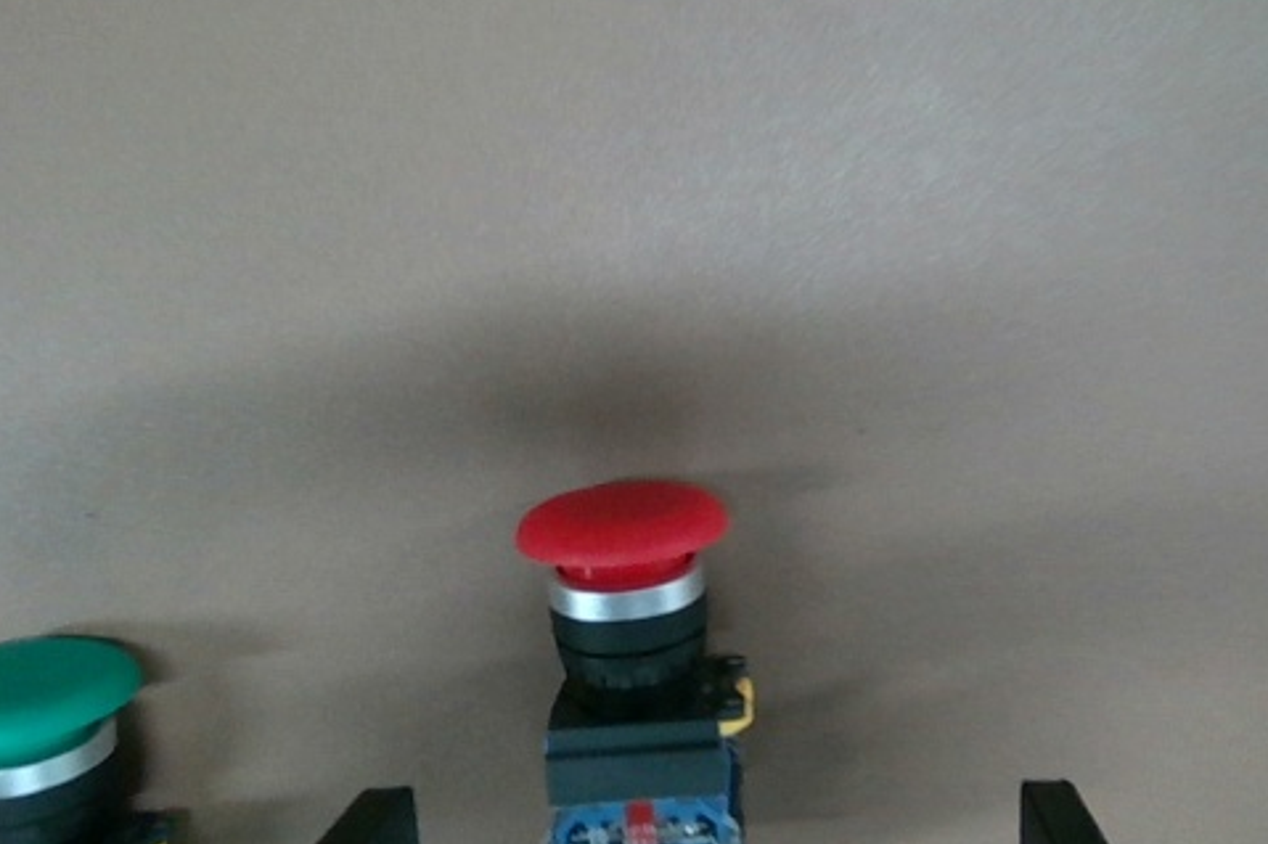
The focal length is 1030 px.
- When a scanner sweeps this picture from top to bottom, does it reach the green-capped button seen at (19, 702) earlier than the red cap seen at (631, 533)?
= no
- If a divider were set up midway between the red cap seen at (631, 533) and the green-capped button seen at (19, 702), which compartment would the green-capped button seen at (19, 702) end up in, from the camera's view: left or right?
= left
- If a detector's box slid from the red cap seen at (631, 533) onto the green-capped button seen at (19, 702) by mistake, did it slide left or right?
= left
